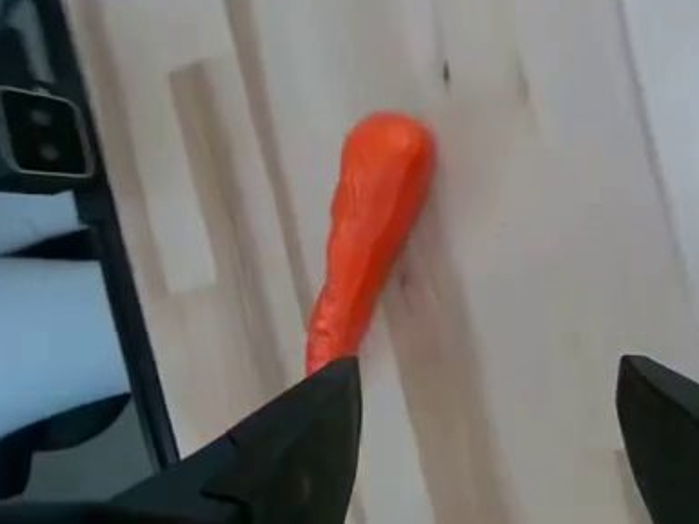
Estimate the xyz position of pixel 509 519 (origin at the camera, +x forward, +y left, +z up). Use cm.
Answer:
(25.8, -7.3, -11.8)

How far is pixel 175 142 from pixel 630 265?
0.771 feet

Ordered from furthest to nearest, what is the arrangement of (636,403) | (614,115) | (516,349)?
1. (516,349)
2. (614,115)
3. (636,403)

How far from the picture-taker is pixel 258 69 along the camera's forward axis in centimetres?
30.3

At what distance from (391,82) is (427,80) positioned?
17 mm

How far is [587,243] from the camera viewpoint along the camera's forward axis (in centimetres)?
23.7

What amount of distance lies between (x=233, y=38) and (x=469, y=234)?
0.155 metres

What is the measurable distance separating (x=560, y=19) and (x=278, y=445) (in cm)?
22.7

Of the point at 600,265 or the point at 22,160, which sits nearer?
the point at 600,265

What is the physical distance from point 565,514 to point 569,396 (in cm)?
5.4

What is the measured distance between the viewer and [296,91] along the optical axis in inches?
11.56

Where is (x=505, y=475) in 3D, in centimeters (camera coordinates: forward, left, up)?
(25.8, -7.1, -9.7)

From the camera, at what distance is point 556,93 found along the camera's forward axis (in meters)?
0.240

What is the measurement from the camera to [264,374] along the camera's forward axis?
31.2 centimetres

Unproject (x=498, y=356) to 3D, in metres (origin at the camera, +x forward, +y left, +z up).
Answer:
(0.257, -0.067, -0.042)

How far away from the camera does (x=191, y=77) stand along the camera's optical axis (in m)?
0.320

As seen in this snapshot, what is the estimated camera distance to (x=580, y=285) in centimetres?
23.9

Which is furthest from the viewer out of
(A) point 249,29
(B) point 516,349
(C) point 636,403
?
(A) point 249,29

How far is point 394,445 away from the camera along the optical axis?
0.282m

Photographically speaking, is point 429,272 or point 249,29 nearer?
point 429,272

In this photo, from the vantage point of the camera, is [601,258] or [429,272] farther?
[429,272]

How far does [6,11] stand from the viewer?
344mm
